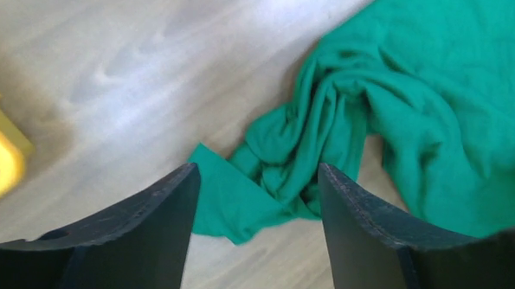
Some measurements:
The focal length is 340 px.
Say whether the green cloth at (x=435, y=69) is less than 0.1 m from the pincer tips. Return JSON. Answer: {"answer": false}
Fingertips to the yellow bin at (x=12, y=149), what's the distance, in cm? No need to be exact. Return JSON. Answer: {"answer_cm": 18}
